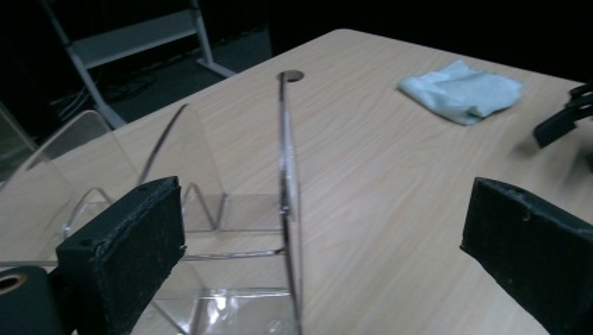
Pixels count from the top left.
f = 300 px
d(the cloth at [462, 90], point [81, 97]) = 83 inches
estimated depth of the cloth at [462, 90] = 17 inches
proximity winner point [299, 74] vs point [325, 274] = point [325, 274]
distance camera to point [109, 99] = 75 inches
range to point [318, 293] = 10 inches
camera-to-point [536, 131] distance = 12 inches
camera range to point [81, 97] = 72 inches
